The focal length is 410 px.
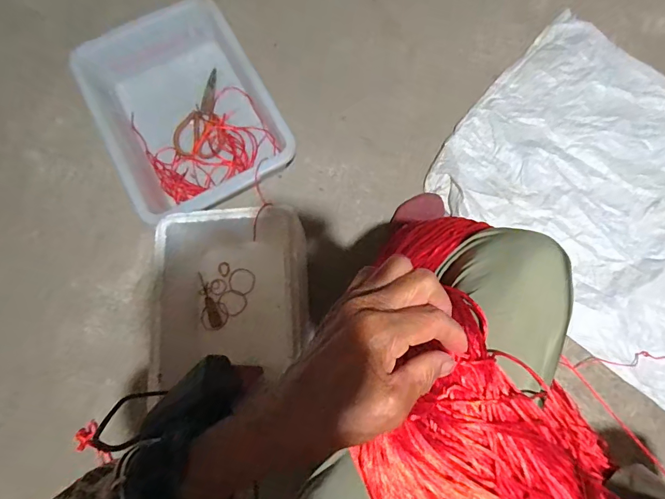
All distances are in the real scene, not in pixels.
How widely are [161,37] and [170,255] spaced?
48.2 cm

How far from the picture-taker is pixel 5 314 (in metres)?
0.904

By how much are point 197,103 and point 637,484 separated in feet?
3.307

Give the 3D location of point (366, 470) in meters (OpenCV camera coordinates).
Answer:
(0.025, 0.154, 0.281)

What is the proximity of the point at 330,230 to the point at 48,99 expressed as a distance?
0.926 metres

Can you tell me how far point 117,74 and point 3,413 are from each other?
0.677 meters

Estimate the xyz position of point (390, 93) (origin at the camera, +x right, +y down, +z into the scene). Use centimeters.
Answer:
(13.2, -34.2, 89.6)

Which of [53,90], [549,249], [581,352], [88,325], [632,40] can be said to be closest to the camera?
[549,249]

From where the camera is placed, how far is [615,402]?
68.0 cm

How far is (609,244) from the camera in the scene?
2.429ft

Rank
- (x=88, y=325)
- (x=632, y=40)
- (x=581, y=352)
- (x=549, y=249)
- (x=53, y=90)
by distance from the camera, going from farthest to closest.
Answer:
(x=53, y=90) → (x=632, y=40) → (x=88, y=325) → (x=581, y=352) → (x=549, y=249)

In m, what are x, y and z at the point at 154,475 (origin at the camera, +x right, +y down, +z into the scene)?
(-0.096, 0.125, 0.235)

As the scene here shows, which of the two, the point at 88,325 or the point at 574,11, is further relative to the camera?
the point at 574,11

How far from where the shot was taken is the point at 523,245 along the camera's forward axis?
0.304 meters

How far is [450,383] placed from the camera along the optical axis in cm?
25.9

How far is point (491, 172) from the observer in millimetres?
802

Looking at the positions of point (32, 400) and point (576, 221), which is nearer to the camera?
point (576, 221)

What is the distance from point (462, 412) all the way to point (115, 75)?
2.922 ft

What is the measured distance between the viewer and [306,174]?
850 millimetres

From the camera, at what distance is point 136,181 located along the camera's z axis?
77.3 centimetres

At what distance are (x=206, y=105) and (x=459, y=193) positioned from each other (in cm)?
56.3

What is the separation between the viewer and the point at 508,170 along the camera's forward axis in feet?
2.638
